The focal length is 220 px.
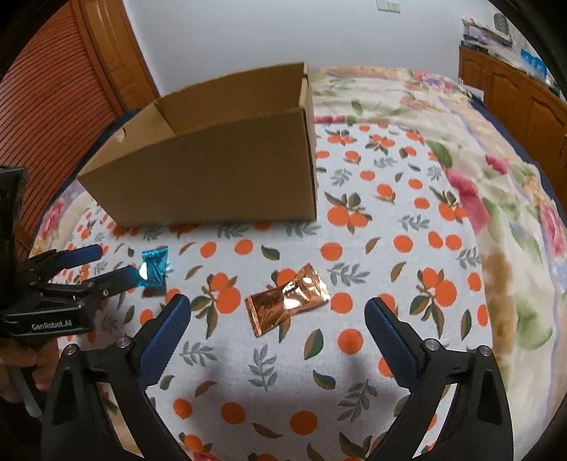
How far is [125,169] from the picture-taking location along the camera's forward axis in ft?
0.600

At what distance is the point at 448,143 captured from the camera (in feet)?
0.956

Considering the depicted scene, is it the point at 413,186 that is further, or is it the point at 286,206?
the point at 413,186

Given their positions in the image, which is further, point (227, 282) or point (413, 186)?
point (413, 186)

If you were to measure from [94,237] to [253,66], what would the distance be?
1669 mm

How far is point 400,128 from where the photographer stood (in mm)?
314

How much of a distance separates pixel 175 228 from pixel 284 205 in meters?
0.155

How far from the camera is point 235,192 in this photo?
0.674ft

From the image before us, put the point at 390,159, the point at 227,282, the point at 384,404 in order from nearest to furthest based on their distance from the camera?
the point at 384,404, the point at 227,282, the point at 390,159

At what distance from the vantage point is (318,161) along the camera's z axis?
0.296 m

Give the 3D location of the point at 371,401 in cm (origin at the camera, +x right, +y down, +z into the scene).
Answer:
(7.2, 12.7, 12.0)

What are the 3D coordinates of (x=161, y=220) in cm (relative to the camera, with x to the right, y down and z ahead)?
(-15.5, -2.0, 26.2)

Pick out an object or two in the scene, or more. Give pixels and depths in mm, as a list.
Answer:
- orange-print cloth [390,284]: 174 mm

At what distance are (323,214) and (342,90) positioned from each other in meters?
0.546

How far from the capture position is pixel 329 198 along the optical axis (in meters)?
0.250

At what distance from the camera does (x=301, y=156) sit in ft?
0.541

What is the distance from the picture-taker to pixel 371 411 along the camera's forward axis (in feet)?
0.375
